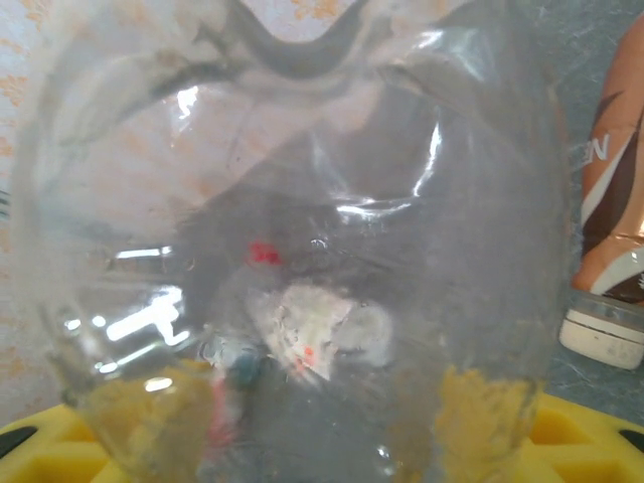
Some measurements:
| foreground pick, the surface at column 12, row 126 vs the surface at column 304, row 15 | the surface at column 304, row 15 |
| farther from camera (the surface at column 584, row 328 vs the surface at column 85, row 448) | the surface at column 584, row 328 |
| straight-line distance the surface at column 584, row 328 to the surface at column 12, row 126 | 698 mm |
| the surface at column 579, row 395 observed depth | 198 mm |
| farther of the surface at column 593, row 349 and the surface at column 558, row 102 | the surface at column 558, row 102 |
